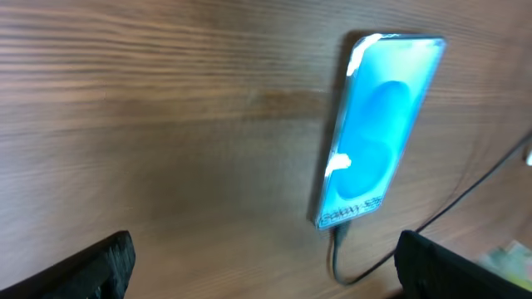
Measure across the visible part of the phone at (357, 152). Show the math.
Actual size ≈ 14.5 cm
Endpoints: (327, 228), (404, 35)
Apparent size = √((404 − 327)² + (228 − 35)²) = 208 px
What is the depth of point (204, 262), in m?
0.179
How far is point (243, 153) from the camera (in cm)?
14.7
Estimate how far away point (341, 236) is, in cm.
24.9
